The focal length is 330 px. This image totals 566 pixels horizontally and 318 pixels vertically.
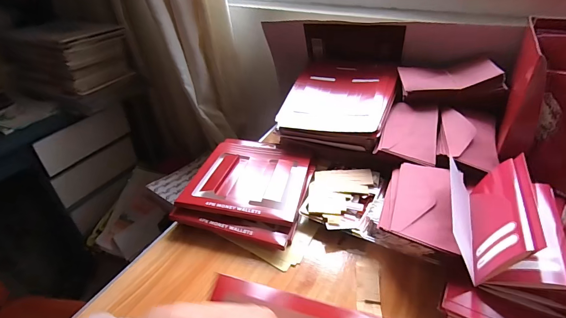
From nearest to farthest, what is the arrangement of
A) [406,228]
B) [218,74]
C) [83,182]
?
[406,228]
[218,74]
[83,182]

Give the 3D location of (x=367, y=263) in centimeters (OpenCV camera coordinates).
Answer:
(12.3, 15.2, 48.3)

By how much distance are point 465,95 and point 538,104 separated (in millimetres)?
159

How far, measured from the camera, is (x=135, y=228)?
1.15 meters

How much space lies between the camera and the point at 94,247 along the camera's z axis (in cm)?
114.1

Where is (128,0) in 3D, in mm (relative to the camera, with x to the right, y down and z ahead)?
(-477, -490, 1025)

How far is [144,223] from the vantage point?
116.3 cm

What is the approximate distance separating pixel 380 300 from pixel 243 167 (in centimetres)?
32.3

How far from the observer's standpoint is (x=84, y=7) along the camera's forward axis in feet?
3.88

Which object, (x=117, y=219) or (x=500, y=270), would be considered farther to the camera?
(x=117, y=219)

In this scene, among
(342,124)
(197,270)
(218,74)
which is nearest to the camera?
(197,270)

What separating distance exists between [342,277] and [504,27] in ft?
1.95

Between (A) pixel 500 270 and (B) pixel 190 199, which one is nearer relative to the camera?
(A) pixel 500 270

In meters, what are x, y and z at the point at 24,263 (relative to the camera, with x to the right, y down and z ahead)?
(-0.850, 0.344, 1.091)

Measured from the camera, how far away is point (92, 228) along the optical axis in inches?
44.90

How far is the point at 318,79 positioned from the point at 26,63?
1.00 metres

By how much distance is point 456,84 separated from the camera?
0.66 m

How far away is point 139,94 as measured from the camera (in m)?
1.19

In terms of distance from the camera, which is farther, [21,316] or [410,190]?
[21,316]

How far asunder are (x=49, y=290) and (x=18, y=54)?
830 millimetres

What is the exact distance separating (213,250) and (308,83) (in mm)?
435

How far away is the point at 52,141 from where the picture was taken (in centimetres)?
97.0

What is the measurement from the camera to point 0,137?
2.826 ft
